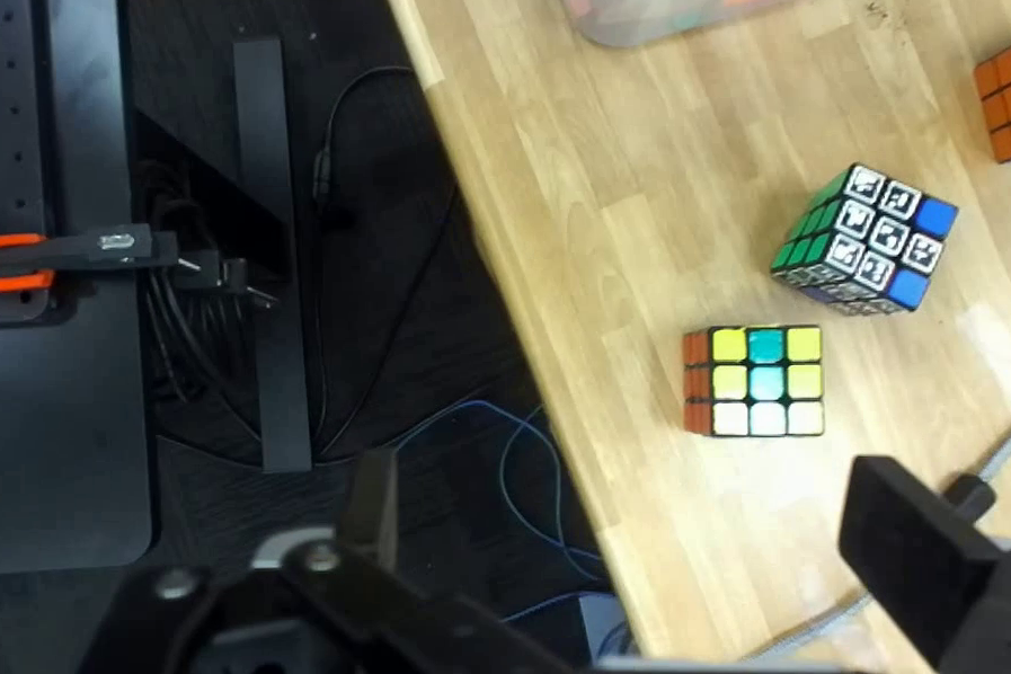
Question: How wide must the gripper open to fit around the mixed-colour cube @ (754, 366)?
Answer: 0.069 m

